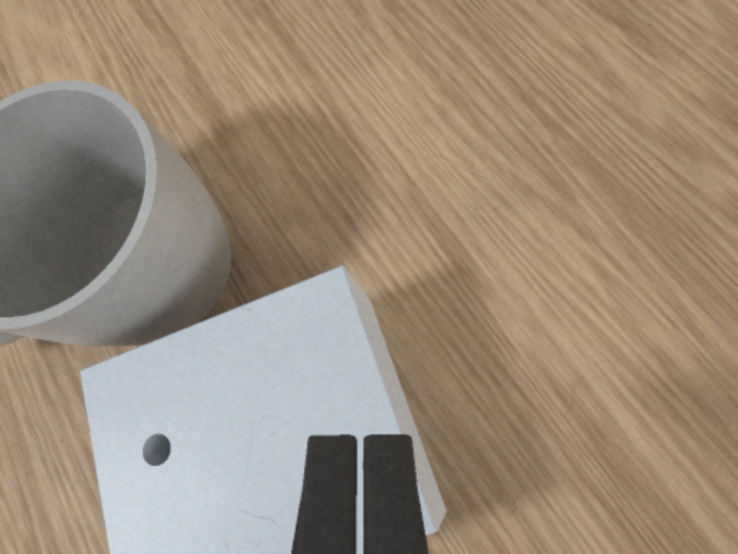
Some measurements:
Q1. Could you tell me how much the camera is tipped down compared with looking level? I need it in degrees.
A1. 70

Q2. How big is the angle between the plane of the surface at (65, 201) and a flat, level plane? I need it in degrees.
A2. 82

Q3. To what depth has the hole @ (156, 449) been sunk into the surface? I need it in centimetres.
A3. 1.4

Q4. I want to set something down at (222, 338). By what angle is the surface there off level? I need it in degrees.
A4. 0

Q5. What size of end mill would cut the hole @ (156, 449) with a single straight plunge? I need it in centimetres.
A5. 0.9

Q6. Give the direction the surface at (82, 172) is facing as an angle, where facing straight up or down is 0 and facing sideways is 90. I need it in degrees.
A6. 83

